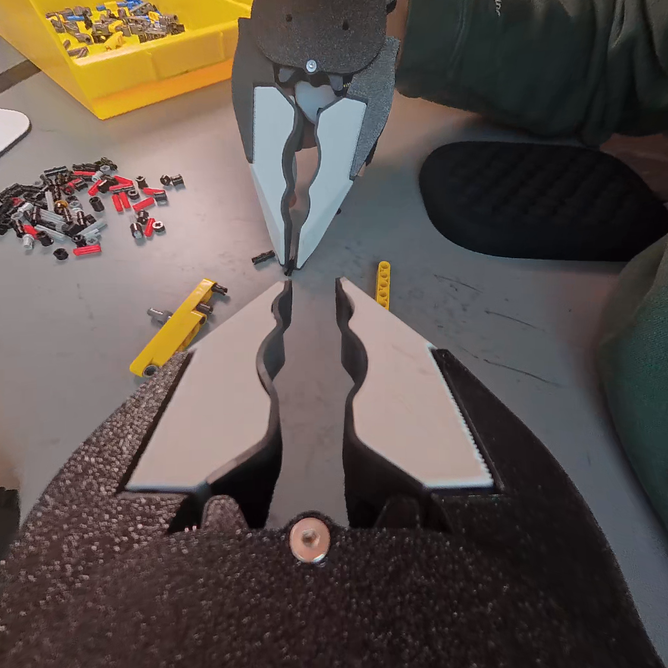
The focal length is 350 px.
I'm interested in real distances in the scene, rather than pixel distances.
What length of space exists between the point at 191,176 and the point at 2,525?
250mm

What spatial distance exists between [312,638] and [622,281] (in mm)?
289

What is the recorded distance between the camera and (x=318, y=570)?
0.053 meters

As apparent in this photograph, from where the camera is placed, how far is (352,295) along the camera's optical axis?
0.122m

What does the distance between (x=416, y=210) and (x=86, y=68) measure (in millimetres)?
288

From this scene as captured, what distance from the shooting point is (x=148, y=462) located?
0.067 meters

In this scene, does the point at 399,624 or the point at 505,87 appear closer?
the point at 399,624

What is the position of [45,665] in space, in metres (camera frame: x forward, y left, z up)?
(0.041, 0.034, -0.038)

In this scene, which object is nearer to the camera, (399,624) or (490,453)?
(399,624)

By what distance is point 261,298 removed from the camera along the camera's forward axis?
0.118m

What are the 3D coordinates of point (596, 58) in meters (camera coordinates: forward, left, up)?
(0.261, -0.197, 0.209)

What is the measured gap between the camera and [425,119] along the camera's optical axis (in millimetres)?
354

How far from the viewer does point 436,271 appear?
24.4 cm

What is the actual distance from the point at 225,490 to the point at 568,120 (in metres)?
0.385

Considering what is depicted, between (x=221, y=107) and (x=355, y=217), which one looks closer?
(x=355, y=217)

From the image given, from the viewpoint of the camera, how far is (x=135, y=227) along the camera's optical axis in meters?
0.231

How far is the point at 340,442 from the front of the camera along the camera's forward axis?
0.178 meters
